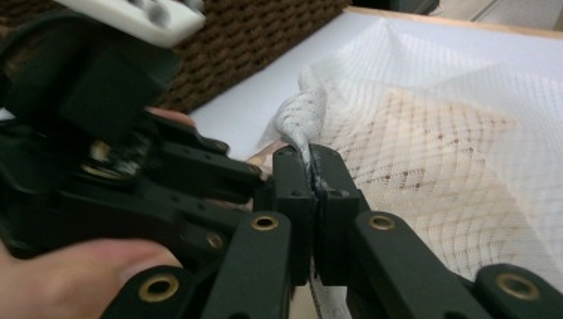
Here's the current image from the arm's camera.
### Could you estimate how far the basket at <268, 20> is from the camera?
349 mm

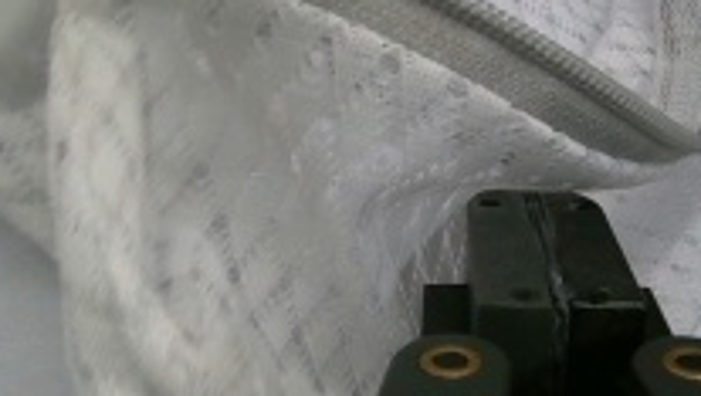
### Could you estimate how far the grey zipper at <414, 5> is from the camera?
102 mm

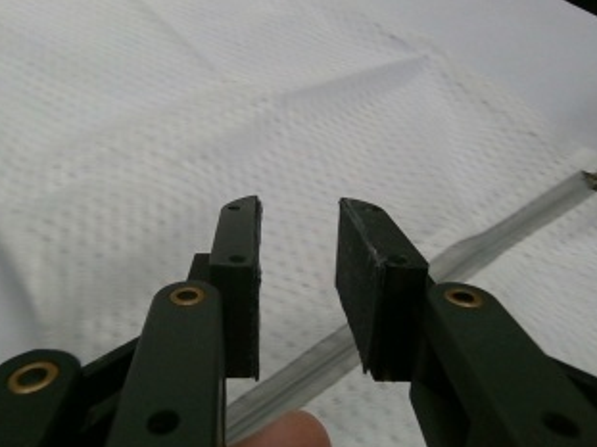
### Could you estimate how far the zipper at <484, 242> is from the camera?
194 mm

